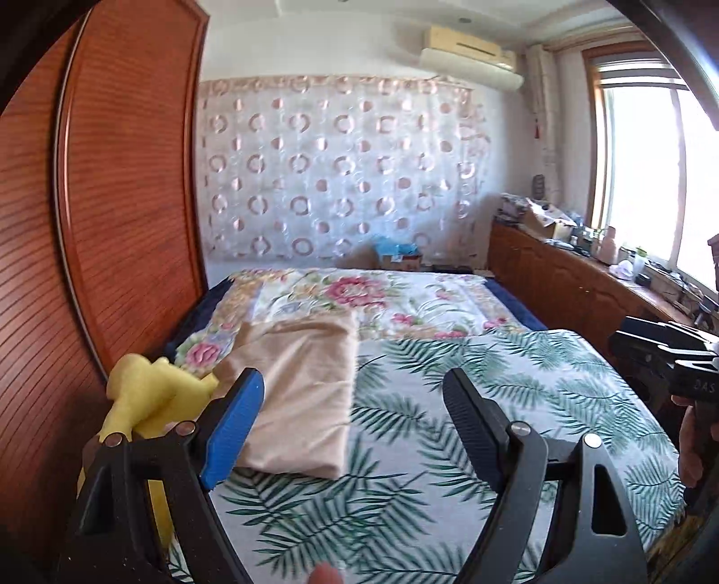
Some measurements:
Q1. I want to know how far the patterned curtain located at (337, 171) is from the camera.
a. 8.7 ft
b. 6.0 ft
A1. b.

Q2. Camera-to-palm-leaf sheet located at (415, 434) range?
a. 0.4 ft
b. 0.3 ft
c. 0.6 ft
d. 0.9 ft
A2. d.

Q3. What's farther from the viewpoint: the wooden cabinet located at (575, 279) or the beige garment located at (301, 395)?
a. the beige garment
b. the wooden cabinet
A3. b.

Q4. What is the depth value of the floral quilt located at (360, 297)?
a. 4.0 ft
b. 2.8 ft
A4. a.

